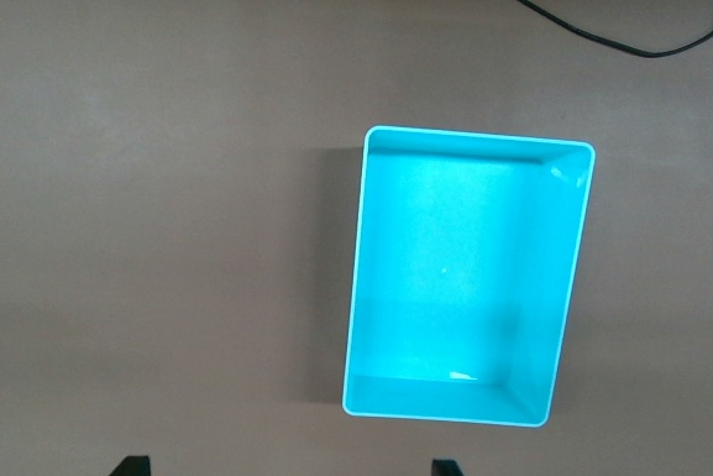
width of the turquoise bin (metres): 0.25
